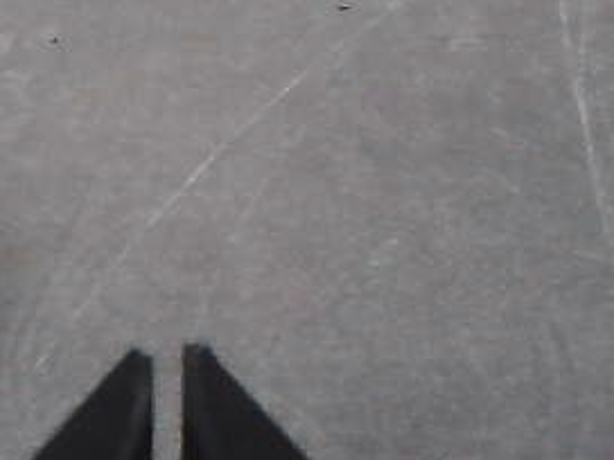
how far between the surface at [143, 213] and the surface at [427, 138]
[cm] That's roughly 11cm.
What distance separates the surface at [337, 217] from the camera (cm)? Approximately 33cm.
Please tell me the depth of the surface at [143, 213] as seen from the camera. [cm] Around 33cm.
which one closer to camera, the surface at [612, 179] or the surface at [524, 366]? The surface at [524, 366], by the look of it.
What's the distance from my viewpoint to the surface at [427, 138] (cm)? Roughly 37cm.
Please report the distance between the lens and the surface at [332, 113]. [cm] Looks like 38cm.
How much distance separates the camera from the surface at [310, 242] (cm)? It's about 32cm away.
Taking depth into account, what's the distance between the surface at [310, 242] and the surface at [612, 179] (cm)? That's roughly 11cm.
